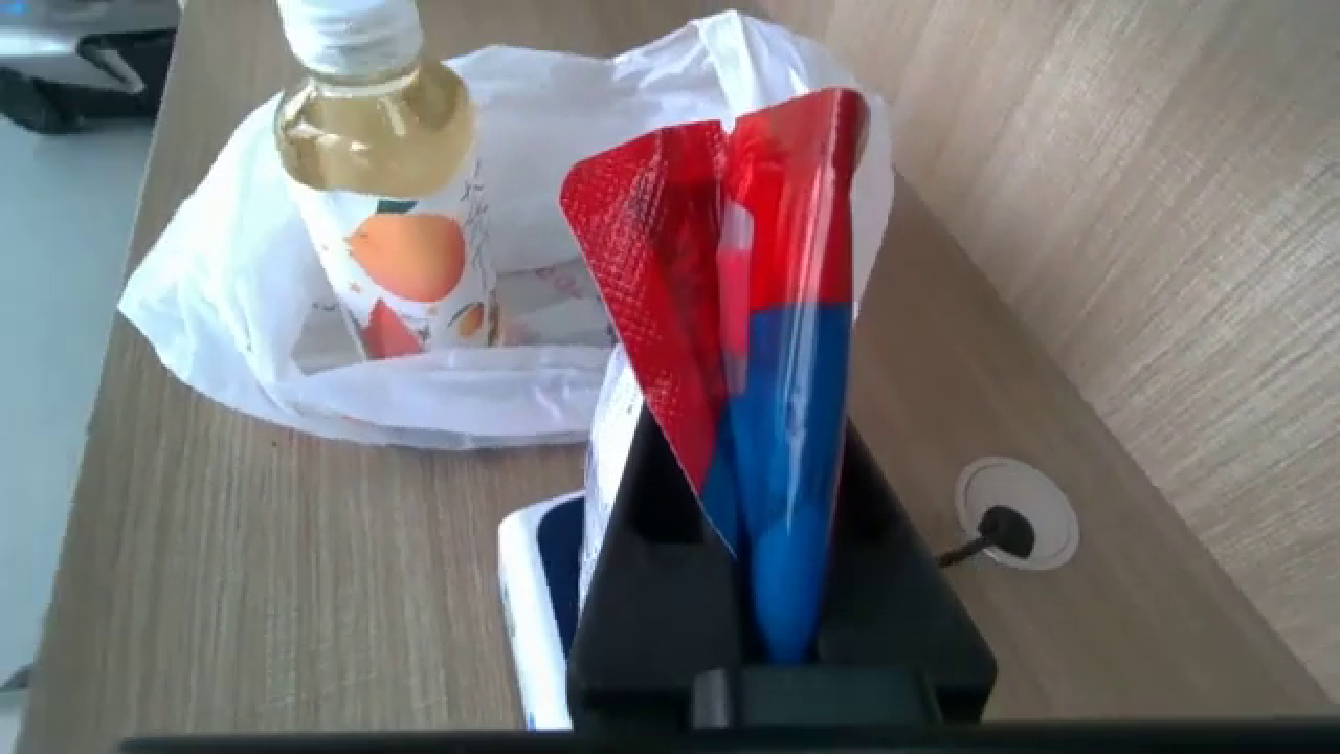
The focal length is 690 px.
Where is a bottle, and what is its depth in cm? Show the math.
Location: (373, 122)
Edge pixels: (291, 184), (479, 162)
Size in pixels = √((479 - 291)² + (184 - 162)²) = 189 px
Real size ≈ 6.4 cm
Distance from the camera = focal length × real size / size in pixels = 690 × 6.4 / 189 = 23.4 cm
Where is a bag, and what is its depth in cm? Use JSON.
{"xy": [231, 304], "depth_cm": 24.6}
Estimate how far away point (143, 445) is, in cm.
28.8
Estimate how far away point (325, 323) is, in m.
0.281
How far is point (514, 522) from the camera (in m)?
0.236
